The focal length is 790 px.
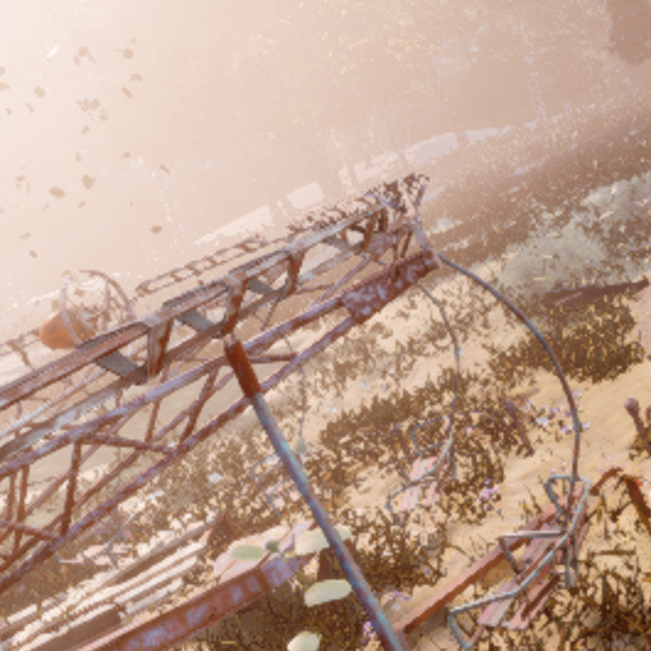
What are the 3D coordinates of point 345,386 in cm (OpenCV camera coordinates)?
(54, 121, 1694)

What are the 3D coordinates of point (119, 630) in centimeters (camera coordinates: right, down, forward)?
(-178, 276, 824)

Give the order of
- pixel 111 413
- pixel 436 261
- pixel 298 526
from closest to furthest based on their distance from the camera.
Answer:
pixel 436 261
pixel 111 413
pixel 298 526

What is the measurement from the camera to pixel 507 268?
749 inches

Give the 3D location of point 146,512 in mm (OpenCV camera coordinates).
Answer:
(-2886, 3105, 14971)

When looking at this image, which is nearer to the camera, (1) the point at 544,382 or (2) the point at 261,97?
(1) the point at 544,382

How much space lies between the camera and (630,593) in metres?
6.41

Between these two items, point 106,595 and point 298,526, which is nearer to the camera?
point 298,526

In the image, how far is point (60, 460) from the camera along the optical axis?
72.9 feet

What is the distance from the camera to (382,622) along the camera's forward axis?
2.08 metres

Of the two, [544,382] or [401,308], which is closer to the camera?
[544,382]

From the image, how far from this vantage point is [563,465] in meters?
9.25

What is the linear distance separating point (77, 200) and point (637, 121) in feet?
142

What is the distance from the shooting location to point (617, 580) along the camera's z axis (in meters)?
6.56

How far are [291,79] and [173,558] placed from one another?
54.3m

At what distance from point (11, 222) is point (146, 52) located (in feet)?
53.4

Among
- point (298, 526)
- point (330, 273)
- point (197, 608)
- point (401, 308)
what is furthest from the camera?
point (330, 273)

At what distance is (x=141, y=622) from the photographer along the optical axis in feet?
25.8

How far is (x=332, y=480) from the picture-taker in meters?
13.0

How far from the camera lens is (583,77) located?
199 ft

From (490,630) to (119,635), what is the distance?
10.5 feet

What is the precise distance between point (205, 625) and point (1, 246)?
6146 cm

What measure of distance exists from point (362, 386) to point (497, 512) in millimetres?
7669
